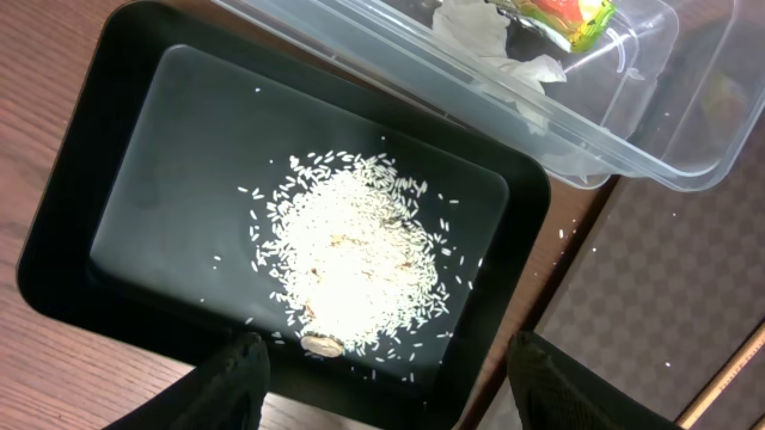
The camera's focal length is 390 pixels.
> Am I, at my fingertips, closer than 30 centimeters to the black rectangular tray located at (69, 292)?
Yep.
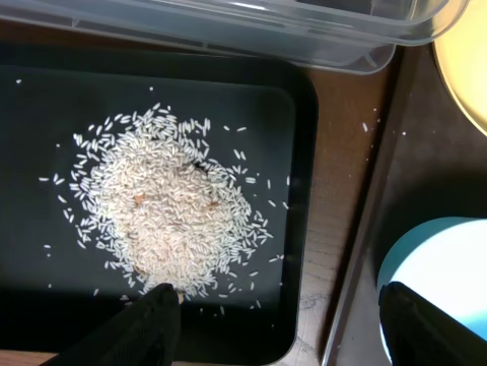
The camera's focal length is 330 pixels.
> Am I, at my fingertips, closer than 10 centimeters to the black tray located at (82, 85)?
Nope.
